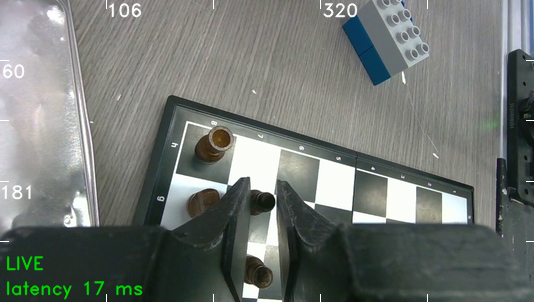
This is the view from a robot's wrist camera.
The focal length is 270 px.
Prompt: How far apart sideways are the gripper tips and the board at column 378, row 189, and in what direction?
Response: Right: 9.1 centimeters

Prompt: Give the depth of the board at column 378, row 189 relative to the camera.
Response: Roughly 21.3 centimeters

